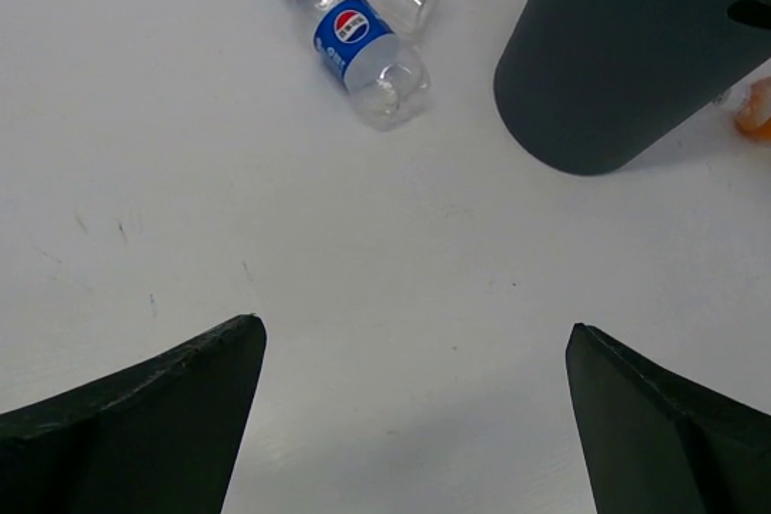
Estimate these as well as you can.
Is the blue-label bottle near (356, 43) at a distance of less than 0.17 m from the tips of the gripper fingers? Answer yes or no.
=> no
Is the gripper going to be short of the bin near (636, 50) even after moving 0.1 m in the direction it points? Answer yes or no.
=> yes
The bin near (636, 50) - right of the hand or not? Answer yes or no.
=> yes
